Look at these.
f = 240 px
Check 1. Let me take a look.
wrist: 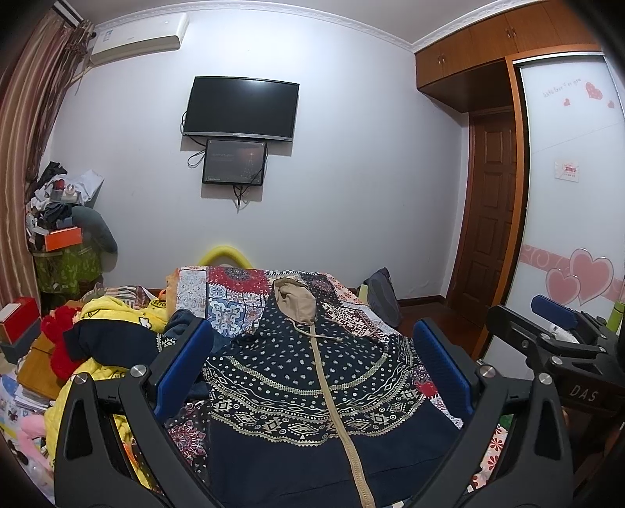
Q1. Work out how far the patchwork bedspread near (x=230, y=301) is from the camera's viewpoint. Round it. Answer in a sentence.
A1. That's 0.7m.

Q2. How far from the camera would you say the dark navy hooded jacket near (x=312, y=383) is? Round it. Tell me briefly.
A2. 0.4m, roughly.

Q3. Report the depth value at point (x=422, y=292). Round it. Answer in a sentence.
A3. Its depth is about 2.2m.

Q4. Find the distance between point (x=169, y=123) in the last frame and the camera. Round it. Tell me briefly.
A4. Approximately 1.2m.

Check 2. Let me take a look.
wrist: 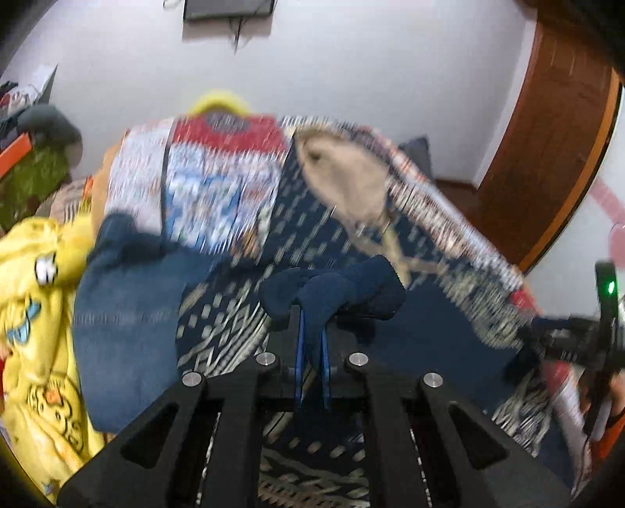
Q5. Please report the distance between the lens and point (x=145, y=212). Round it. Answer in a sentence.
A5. It's roughly 0.3m from the lens.

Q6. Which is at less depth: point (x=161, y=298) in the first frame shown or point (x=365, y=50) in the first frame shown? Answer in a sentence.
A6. Pretty sure it's point (x=161, y=298) in the first frame shown.

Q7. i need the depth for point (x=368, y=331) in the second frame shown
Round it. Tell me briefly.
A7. Somewhere near 0.2m.

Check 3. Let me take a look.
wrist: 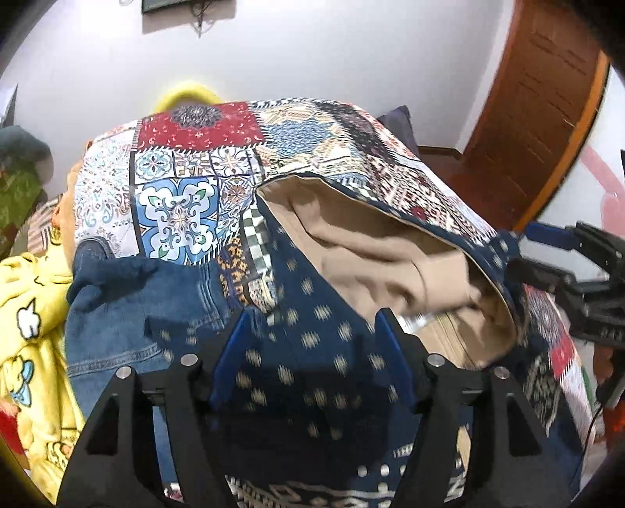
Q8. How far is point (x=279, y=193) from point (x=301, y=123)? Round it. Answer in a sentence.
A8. The distance is about 0.3m.

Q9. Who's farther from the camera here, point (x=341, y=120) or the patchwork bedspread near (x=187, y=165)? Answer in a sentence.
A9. That's point (x=341, y=120).

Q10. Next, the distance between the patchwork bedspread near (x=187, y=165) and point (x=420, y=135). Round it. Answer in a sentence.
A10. They're about 1.7m apart.

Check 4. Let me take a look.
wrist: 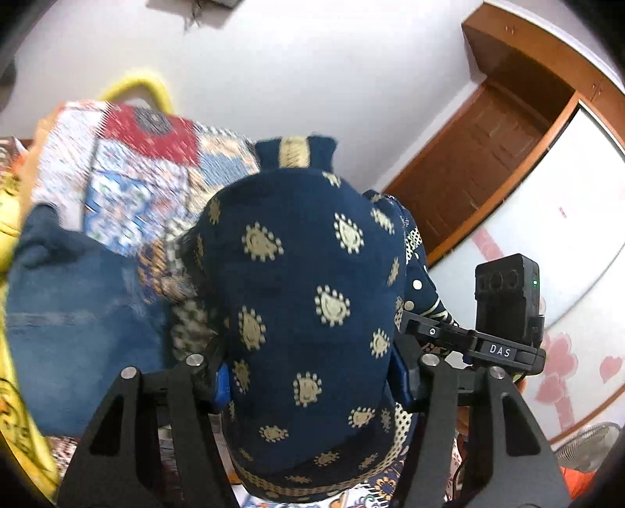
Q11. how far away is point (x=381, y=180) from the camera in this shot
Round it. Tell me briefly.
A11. Close to 2.2m.

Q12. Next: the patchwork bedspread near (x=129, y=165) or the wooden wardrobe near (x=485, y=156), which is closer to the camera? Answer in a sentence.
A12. The patchwork bedspread is in front.

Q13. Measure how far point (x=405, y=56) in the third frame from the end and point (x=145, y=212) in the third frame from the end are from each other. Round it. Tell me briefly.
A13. Around 1.4m, point to point.

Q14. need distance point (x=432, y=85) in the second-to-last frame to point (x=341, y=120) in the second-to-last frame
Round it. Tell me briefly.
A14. Estimated: 1.4m.

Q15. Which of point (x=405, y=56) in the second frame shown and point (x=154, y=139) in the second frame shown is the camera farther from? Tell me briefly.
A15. Point (x=405, y=56) in the second frame shown, I'd say.

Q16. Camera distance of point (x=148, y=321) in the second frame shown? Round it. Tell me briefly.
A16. 0.2m or so.

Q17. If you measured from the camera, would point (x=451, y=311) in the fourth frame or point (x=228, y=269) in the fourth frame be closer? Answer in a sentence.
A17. That's point (x=228, y=269) in the fourth frame.

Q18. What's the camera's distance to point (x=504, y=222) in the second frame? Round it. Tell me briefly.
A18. Close to 1.5m.

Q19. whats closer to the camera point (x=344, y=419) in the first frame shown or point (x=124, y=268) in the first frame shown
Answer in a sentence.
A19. That's point (x=344, y=419) in the first frame shown.

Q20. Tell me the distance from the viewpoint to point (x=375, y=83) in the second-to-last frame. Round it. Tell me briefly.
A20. Somewhere near 1.1m.

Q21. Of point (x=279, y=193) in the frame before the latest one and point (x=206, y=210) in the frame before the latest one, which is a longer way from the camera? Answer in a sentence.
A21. Point (x=206, y=210) in the frame before the latest one is further.

